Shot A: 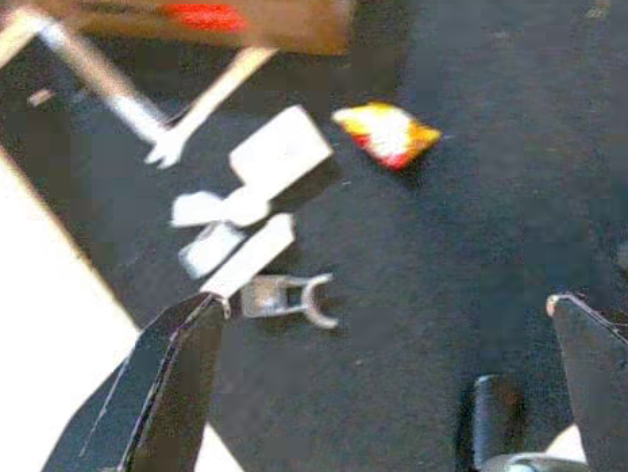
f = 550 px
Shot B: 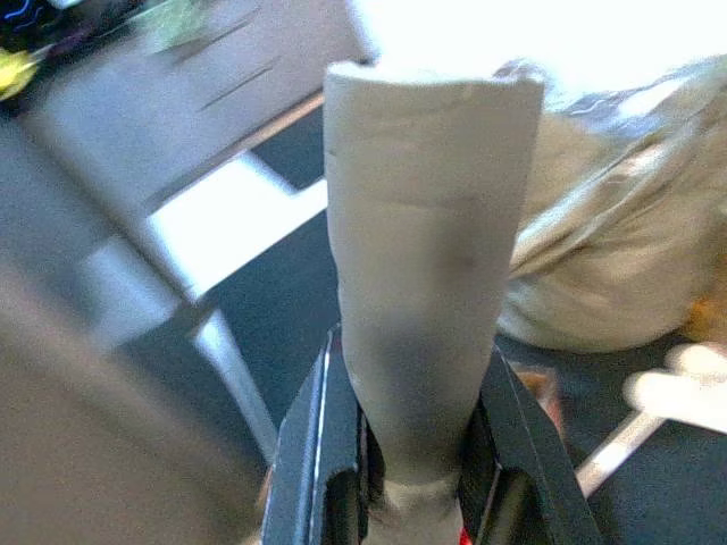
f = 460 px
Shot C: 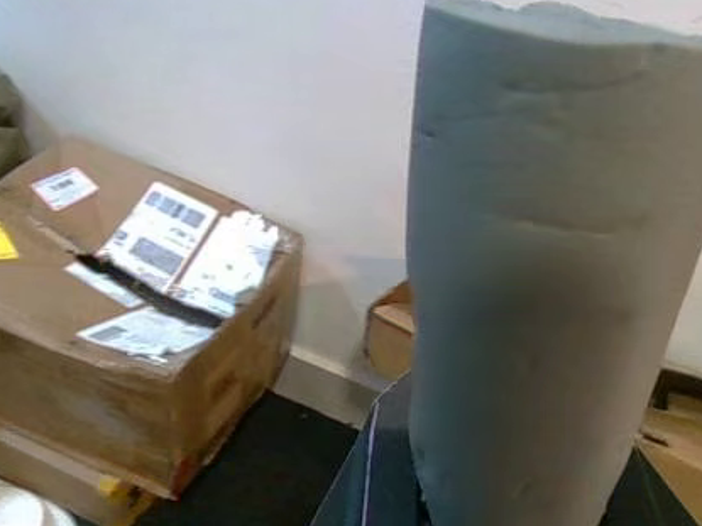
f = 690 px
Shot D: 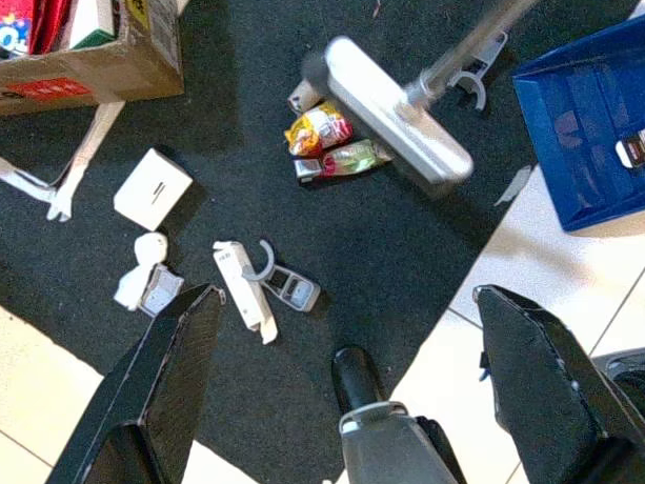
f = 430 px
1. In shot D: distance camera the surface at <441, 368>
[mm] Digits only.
670
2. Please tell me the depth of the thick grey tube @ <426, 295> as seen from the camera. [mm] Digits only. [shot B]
60
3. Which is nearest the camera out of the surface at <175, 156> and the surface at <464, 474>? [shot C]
surface at <464, 474>
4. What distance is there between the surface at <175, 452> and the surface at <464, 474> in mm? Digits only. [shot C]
749
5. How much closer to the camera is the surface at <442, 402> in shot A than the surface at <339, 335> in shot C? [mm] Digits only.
282
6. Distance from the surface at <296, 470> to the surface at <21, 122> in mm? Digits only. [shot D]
726
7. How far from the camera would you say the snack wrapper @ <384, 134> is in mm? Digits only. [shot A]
676
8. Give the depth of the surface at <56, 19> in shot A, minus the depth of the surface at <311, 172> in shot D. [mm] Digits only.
156
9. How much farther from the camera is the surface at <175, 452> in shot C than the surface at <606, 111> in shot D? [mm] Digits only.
113
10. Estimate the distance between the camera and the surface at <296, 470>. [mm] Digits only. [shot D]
682
